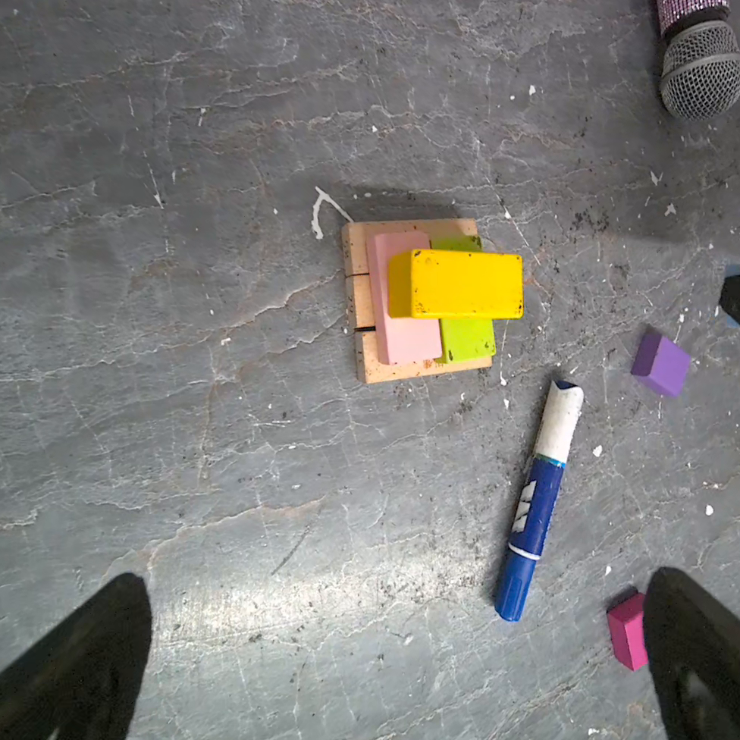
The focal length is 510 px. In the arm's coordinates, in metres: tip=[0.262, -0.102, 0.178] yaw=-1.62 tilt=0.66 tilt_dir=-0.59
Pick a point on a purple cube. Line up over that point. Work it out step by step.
Purple cube: pixel (660, 368)
Spot straight below the gripper: (265, 457)
Error right in the picture ≈ 0.249 m
Error up in the picture ≈ 0.038 m
Picture right, in the arm's axes = (cos(yaw), sin(yaw)) = (cos(-1.62), sin(-1.62)) = (-0.049, -0.999)
Picture up, in the arm's axes = (-sin(yaw), cos(yaw)) = (0.999, -0.049)
Move = error right × picture right + error up × picture up = 0.249 × (-0.049, -0.999) + 0.038 × (0.999, -0.049) = (0.026, -0.251) m
Target = tip + move = (0.262, -0.102) + (0.026, -0.251) = (0.288, -0.353) m
Length of the move = √(0.026² + (-0.251)²) = 0.252 m
Already lined up (within 0.02 m)? 0.252 ≥ 0.02, so no
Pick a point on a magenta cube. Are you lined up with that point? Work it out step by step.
Magenta cube: pixel (624, 617)
Spot straight below the gripper: (265, 457)
Error right in the picture ≈ 0.222 m
Error up in the picture ≈ -0.107 m
Picture right, in the arm's axes = (cos(yaw), sin(yaw)) = (cos(-1.62), sin(-1.62)) = (-0.049, -0.999)
Picture up, in the arm's axes = (-sin(yaw), cos(yaw)) = (0.999, -0.049)
Move = error right × picture right + error up × picture up = 0.222 × (-0.049, -0.999) + (-0.107) × (0.999, -0.049) = (-0.118, -0.217) m
Target = tip + move = (0.262, -0.102) + (-0.118, -0.217) = (0.144, -0.319) m
Length of the move = √((-0.118)² + (-0.217)²) = 0.247 m
Lined up (within 0.02 m)? 0.247 ≥ 0.02, so no
